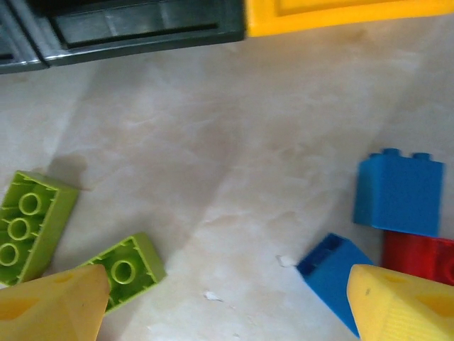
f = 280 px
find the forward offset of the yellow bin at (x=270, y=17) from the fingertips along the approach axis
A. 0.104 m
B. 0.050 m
A
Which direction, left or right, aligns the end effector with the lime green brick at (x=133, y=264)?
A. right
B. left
B
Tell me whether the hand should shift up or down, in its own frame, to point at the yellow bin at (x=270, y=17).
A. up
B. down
A
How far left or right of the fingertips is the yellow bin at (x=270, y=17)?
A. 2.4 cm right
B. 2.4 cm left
A
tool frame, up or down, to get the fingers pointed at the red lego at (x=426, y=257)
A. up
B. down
B
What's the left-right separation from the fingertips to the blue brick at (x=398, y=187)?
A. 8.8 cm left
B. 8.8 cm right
B
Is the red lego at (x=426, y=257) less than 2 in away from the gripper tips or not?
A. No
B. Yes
A
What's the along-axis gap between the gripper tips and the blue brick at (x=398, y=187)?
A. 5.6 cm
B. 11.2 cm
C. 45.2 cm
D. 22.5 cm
A
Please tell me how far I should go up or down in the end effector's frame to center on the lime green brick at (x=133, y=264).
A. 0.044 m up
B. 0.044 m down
B
